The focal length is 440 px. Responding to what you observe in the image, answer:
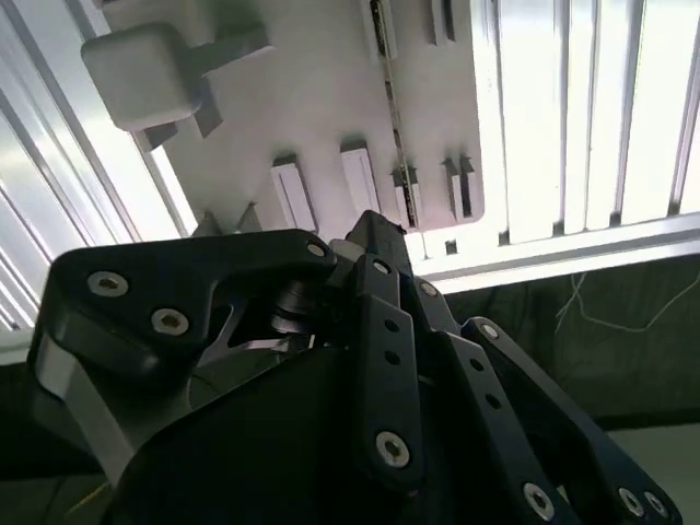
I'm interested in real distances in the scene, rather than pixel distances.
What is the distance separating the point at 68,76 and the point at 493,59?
270mm

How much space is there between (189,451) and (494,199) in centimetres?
29.1

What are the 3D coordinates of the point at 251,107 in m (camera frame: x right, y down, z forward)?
(-0.062, -0.096, 0.275)

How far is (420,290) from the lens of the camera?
0.428 ft

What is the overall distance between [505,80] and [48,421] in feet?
0.922

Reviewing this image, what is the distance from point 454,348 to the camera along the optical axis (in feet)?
0.321

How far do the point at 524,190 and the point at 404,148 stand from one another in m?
0.094

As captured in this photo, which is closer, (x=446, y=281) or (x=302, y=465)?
(x=302, y=465)

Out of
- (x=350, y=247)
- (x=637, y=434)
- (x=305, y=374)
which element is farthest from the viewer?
(x=637, y=434)

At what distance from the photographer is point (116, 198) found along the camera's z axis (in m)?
0.322

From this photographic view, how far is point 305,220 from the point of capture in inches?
12.06

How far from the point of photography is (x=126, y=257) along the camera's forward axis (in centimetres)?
8.1

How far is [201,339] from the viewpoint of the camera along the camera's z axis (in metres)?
0.073

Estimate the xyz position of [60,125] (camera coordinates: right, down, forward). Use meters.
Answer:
(-0.197, -0.092, 0.294)

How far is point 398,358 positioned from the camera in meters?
0.086

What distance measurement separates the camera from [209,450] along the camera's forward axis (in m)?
0.060

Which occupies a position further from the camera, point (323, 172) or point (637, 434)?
point (637, 434)

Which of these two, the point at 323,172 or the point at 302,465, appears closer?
the point at 302,465

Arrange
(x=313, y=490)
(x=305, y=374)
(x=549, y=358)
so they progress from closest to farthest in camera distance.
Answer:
(x=313, y=490), (x=305, y=374), (x=549, y=358)

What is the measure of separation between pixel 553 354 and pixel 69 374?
1.626 metres

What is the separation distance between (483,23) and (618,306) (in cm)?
139.2

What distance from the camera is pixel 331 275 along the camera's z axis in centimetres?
11.9

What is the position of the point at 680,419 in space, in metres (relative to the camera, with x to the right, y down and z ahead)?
(1.270, 0.612, 1.636)
